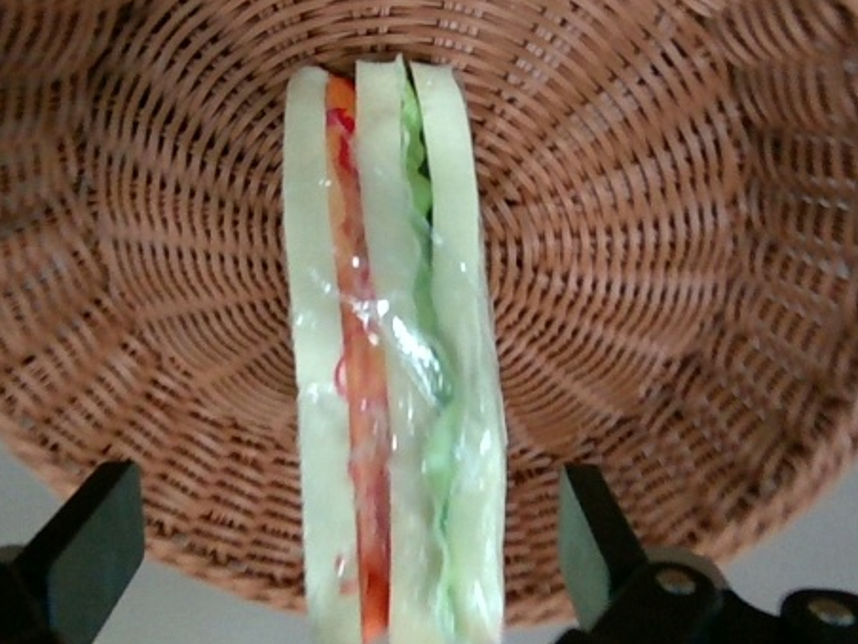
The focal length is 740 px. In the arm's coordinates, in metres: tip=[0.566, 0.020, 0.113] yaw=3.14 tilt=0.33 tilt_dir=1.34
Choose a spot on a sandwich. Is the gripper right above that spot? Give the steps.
Sandwich: pixel (399, 401)
Spot straight below the gripper: (362, 446)
Error right in the image ~ 0.008 m
Error up in the image ~ 0.006 m
Image right, in the arm's axes = (cos(yaw), sin(yaw)) = (cos(3.14), sin(3.14)) = (-1.000, 0.002)
Image up, in the arm's axes = (-sin(yaw), cos(yaw)) = (-0.002, -1.000)
Move = error right * image right + error up * image up = 0.008 * (-1.000, 0.002) + 0.006 * (-0.002, -1.000) = (-0.008, -0.006) m
Target = tip + move = (0.566, 0.020) + (-0.008, -0.006) = (0.558, 0.014) m
Distance to move = sqrt((-0.008)**2 + (-0.006)**2) = 0.010 m
Lined up (within 0.02 m)? 0.010 < 0.02, so yes
